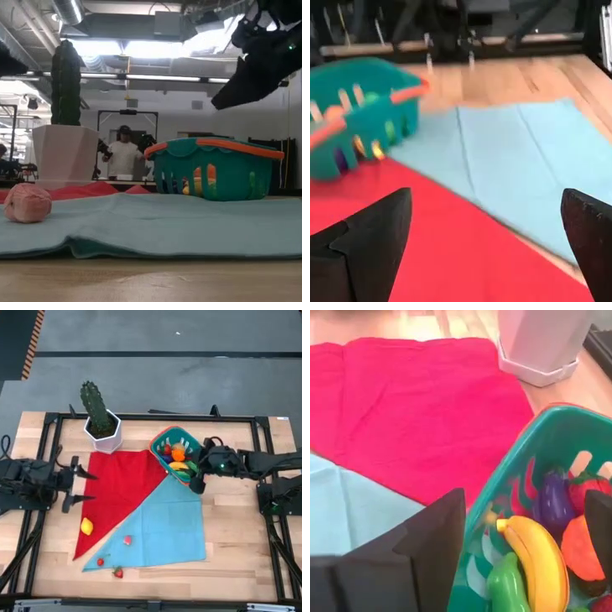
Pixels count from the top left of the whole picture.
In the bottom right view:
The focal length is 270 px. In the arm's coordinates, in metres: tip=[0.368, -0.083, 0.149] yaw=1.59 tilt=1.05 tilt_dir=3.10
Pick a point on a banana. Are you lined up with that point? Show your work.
Banana: at (537, 553)
Where the gripper would land if lowered straight down: (496, 591)
Offset right in the picture ≈ 0.033 m
Offset up in the picture ≈ 0.026 m
Picture right, in the arm's axes = (cos(yaw), sin(yaw)) = (cos(1.59), sin(1.59)) = (-0.019, 1.000)
Picture up, in the arm's axes = (-sin(yaw), cos(yaw)) = (-1.000, -0.019)
Move = offset right × picture right + offset up × picture up = 0.033 × (-0.019, 1.000) + 0.026 × (-1.000, -0.019) = (-0.027, 0.033) m
Goal = tip + move = (0.368, -0.083) + (-0.027, 0.033) = (0.341, -0.050) m
Length of the move = √((-0.027)² + 0.033²) = 0.043 m
Lined up (within 0.02 m)? 0.043 ≥ 0.02, so no
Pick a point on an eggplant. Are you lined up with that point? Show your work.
Eggplant: at (554, 502)
Where the gripper would land if lowered straight down: (496, 591)
Offset right in the picture ≈ 0.052 m
Offset up in the picture ≈ 0.076 m
Picture right, in the arm's axes = (cos(yaw), sin(yaw)) = (cos(1.59), sin(1.59)) = (-0.019, 1.000)
Picture up, in the arm's axes = (-sin(yaw), cos(yaw)) = (-1.000, -0.019)
Move = offset right × picture right + offset up × picture up = 0.052 × (-0.019, 1.000) + 0.076 × (-1.000, -0.019) = (-0.077, 0.051) m
Goal = tip + move = (0.368, -0.083) + (-0.077, 0.051) = (0.291, -0.032) m
Length of the move = √((-0.077)² + 0.051²) = 0.092 m
Lined up (within 0.02 m)? 0.092 ≥ 0.02, so no
